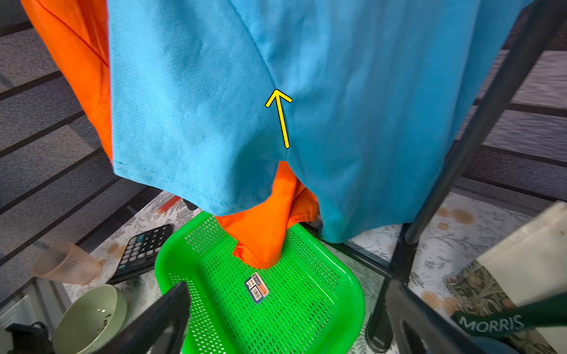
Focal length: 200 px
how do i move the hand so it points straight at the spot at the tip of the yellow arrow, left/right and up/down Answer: 0.3 in left and 3.0 in up, then it's aligned.
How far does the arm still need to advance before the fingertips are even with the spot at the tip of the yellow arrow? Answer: It's 3.1 in.
